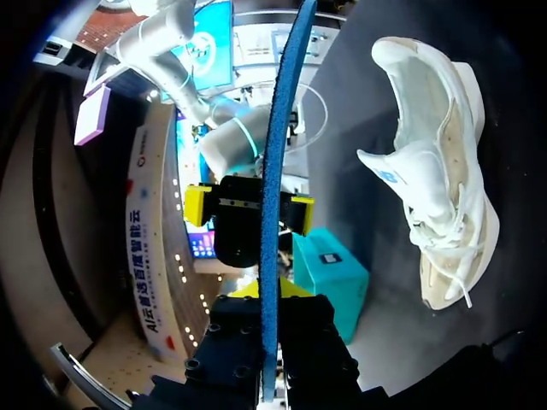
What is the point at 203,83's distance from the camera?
1.145 metres

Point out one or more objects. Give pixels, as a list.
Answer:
- shoe [436,196]

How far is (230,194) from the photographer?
0.206 meters

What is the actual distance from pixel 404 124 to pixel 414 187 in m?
0.100

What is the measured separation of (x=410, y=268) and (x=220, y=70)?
1.642 meters

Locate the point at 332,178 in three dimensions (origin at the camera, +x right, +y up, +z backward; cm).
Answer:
(20.9, 10.9, -60.2)

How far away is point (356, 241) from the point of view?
441 mm

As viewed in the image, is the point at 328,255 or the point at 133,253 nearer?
the point at 328,255

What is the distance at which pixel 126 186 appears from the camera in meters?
4.445

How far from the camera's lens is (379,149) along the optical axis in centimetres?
30.4

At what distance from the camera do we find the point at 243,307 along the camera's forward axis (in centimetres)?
7.5

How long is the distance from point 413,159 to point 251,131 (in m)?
0.308

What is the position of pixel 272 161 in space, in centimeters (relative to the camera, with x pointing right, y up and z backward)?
(0.0, 1.7, -6.5)

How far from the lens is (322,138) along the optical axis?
642 millimetres

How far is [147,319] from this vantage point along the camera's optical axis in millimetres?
4487

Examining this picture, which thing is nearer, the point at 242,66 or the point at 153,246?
the point at 242,66

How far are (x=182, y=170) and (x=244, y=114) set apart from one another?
642.1 cm

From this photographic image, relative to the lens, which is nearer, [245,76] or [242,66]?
[242,66]
